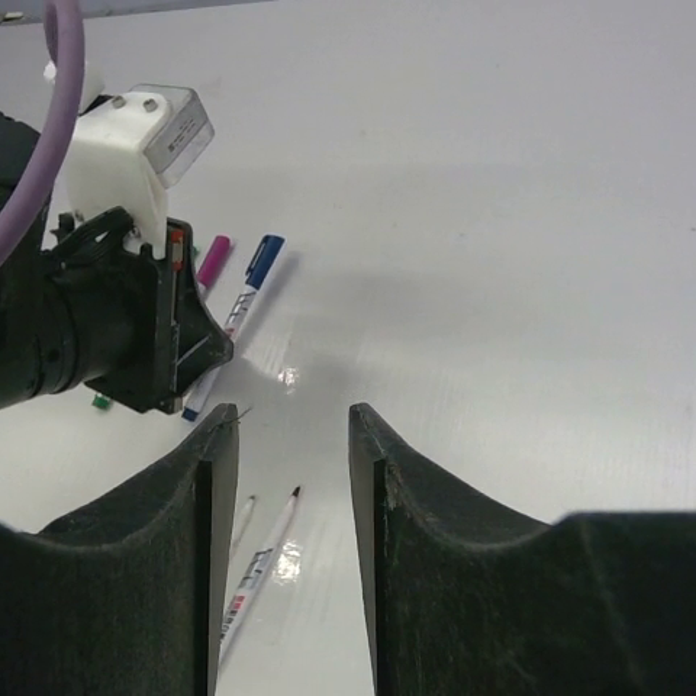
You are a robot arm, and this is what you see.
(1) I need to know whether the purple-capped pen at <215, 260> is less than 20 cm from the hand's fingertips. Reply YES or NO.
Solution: NO.
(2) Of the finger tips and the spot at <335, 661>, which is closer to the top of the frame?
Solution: The finger tips.
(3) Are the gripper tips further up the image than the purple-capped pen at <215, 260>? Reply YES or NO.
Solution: NO.
